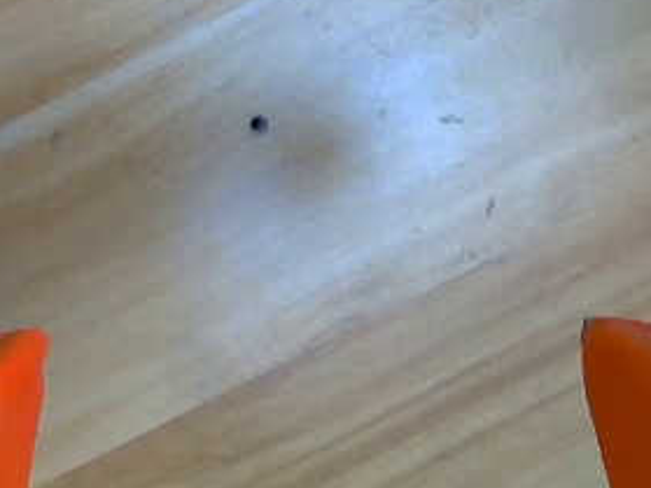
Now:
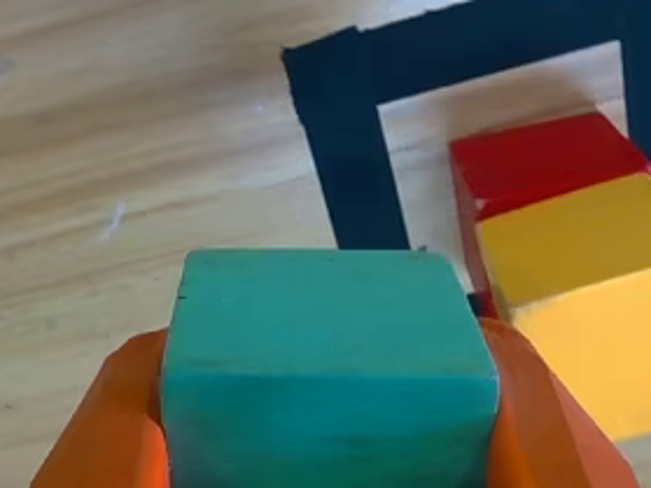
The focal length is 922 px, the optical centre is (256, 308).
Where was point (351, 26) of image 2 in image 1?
out of view
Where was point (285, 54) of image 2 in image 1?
out of view
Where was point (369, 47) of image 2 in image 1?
out of view
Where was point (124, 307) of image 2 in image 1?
out of view
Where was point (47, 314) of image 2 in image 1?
out of view
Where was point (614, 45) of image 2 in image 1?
out of view
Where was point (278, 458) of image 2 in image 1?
out of view
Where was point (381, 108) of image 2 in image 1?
out of view
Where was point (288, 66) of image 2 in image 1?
out of view
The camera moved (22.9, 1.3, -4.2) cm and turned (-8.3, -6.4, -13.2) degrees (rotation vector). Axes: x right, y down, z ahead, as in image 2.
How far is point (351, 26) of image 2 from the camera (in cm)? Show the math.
In image 1: out of view, so can't triangulate
Estimated depth ≈ 23.0 cm
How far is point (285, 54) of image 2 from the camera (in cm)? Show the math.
In image 1: out of view, so can't triangulate
Estimated depth ≈ 23.4 cm
